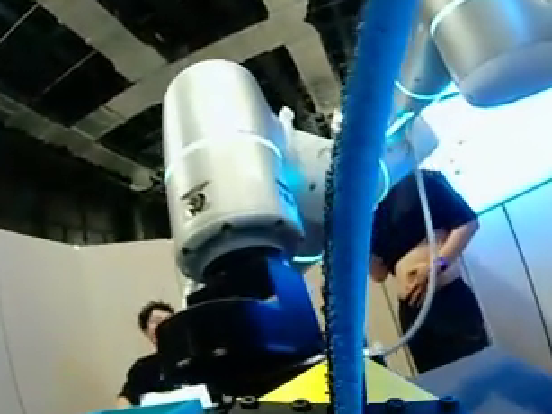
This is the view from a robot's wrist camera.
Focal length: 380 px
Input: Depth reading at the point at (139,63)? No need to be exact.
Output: About 14 feet.
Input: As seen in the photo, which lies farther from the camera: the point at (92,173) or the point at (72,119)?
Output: The point at (92,173) is further away.
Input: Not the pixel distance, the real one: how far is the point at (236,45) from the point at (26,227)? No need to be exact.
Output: My estimate is 13 feet.
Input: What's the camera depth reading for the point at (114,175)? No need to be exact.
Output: The camera is 22 feet from the point at (114,175).
